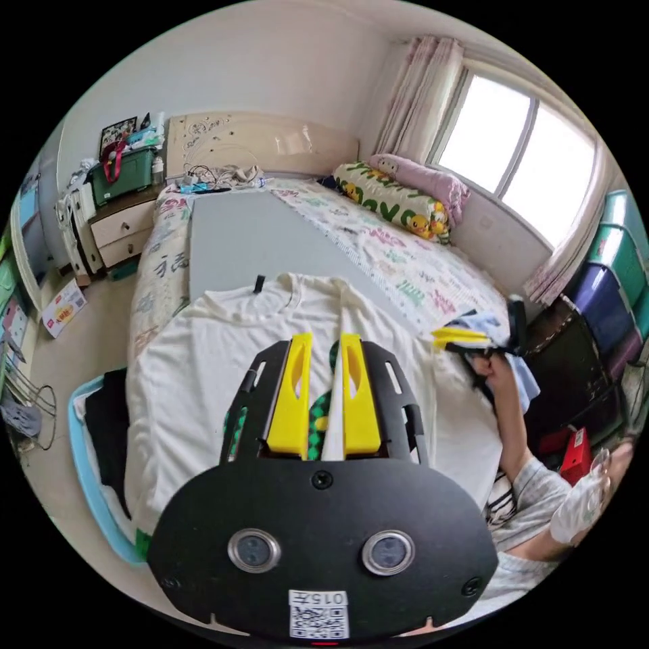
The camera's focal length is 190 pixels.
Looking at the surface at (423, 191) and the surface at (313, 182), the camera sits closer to the surface at (423, 191).
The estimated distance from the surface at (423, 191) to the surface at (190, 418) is 2.38 m.
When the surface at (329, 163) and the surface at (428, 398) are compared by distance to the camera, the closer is the surface at (428, 398).
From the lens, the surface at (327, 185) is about 2.04 m away.
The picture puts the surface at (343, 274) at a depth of 0.76 m.
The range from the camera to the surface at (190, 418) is 0.31 m.
